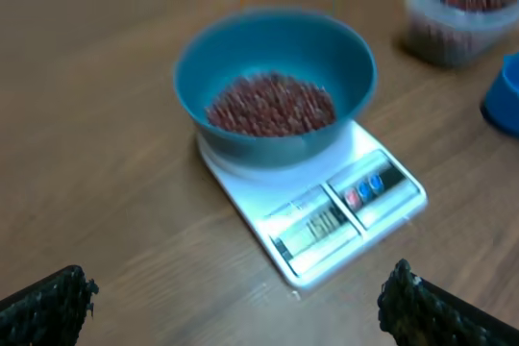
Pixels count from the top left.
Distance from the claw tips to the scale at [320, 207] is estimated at 0.194 metres.
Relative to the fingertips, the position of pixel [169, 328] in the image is lower.
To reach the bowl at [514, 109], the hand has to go right.
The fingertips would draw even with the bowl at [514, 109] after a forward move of 0.235 metres.
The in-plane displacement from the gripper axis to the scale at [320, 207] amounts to 0.070 metres to the right and 0.076 metres down.
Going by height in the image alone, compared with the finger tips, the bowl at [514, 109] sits higher.
